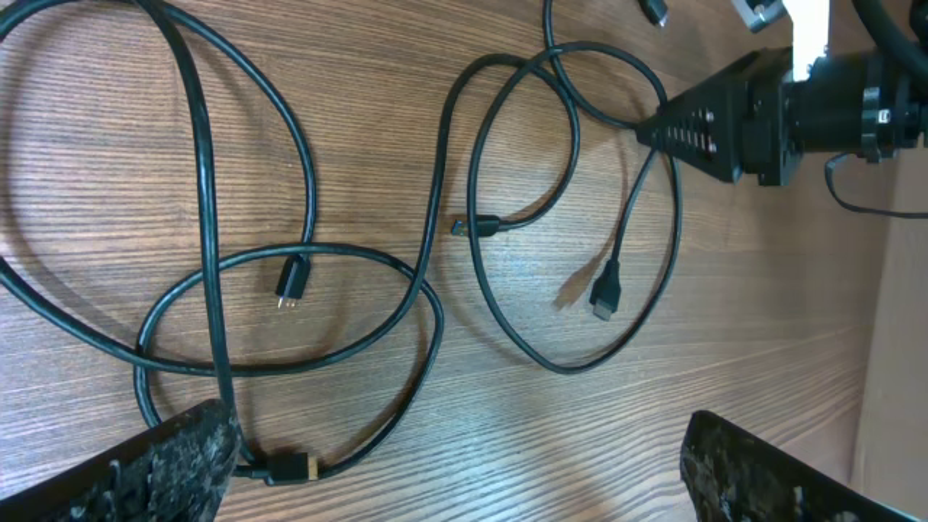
Input: right of the claw: the plug at pixel column 606, row 289? Write 1 for yes and 0 for no.
Output: 1
Input: How far in front of the end effector tip, along its axis, is the plug at pixel column 606, row 289? In millimetres, please.
Output: 252
